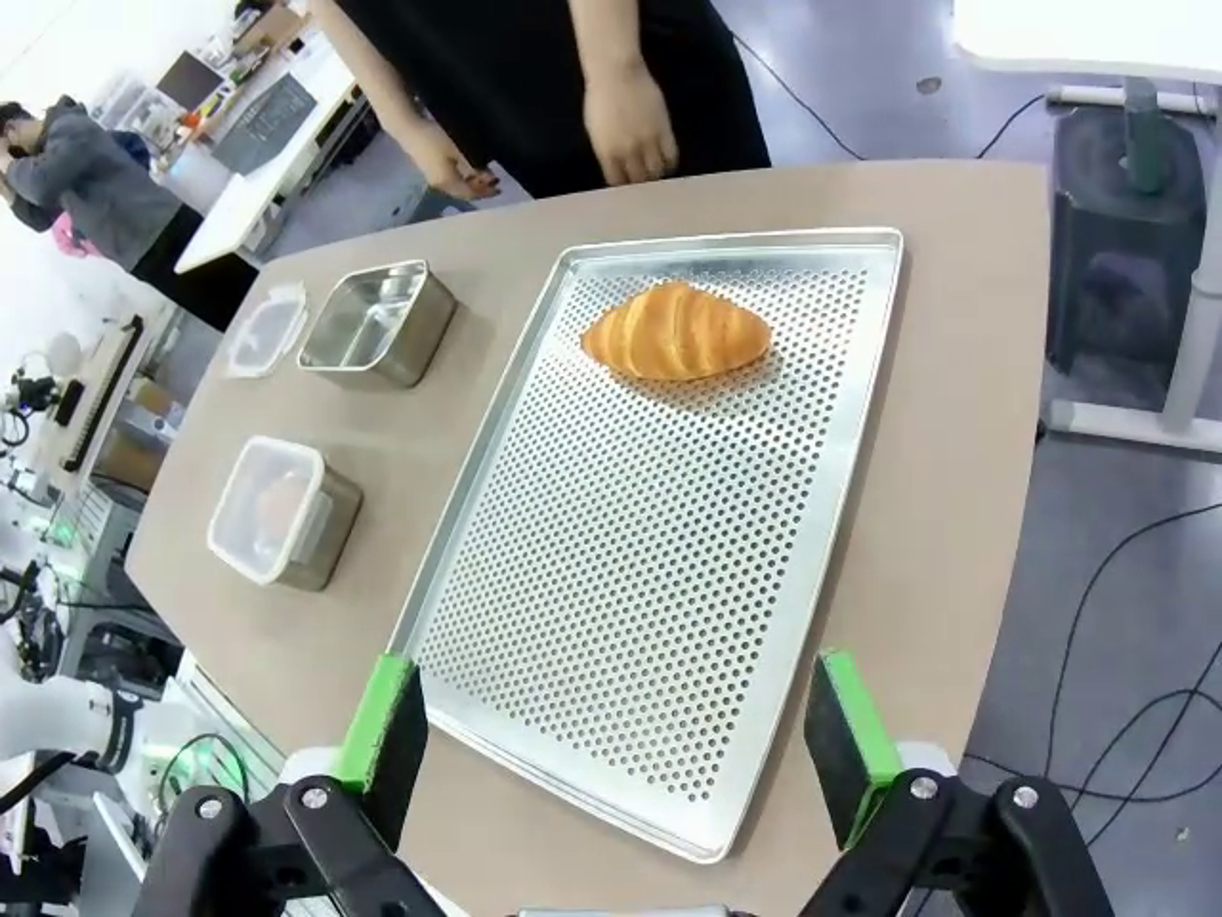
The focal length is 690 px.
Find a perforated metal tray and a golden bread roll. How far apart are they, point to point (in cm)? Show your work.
Perforated metal tray: at (631, 614), depth ~ 42.2 cm
Golden bread roll: at (676, 329), depth ~ 44.1 cm
Offset across the image ~ 18.3 cm
Depth offset = 44.1 - 42.2 = 1.9 cm
Straight-line distance = sqrt(offset across the image**2 + depth offset**2) = sqrt(18.3**2 + 1.9**2) = 18.4 cm
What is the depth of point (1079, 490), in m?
1.015
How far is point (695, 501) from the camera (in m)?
0.433
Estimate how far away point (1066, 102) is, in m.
1.306
